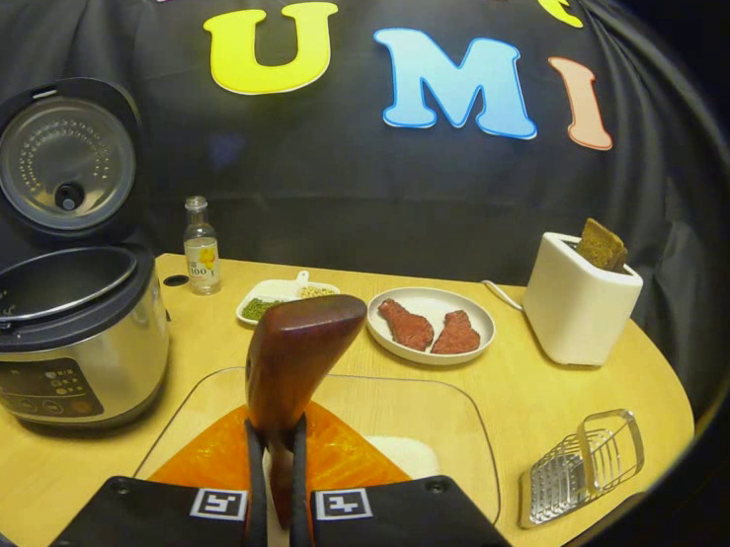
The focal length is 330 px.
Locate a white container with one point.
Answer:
(578, 303)

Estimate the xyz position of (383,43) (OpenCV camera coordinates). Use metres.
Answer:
(0.090, -0.581, 0.545)

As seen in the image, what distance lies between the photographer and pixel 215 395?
0.980ft

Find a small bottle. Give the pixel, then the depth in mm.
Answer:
[201,249], 489 mm

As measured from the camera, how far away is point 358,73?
57.3 centimetres

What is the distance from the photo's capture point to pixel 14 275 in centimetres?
20.2

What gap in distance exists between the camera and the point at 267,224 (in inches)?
27.49

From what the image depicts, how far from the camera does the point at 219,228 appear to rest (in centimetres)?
69.7

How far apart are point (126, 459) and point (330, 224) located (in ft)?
2.06

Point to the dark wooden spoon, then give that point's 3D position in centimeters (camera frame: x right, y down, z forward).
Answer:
(296,351), at (-1.7, 2.4, 8.1)

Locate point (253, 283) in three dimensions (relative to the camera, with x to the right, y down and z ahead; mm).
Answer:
(-219, 24, 602)

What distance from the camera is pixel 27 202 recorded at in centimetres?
20.8

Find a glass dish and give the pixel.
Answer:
[464, 421]

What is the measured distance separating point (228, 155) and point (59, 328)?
60.4 cm

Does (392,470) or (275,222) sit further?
(275,222)

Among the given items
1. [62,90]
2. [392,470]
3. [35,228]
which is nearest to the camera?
[392,470]

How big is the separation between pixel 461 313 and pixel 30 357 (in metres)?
0.55

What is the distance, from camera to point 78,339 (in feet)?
0.49

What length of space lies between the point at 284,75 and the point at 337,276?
0.52 meters

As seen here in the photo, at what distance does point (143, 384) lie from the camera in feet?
0.72

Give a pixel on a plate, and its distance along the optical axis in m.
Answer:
(430, 347), 0.432 m

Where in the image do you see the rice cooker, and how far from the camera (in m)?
[69,342], 0.144 m

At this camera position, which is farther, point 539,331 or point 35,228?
point 539,331
